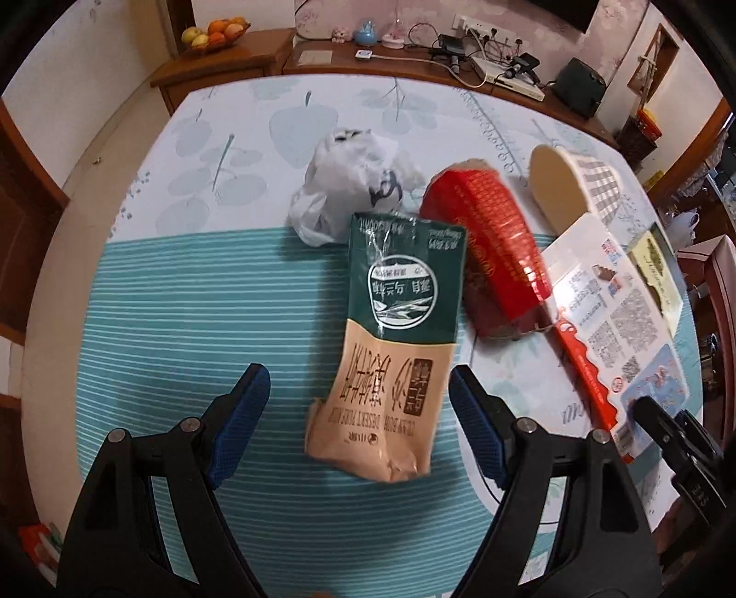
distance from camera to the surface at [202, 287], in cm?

14.5

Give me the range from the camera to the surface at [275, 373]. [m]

0.133

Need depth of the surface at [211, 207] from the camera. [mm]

164

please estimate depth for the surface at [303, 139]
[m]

0.195

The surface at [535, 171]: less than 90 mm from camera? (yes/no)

No.

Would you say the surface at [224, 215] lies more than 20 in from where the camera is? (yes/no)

No.

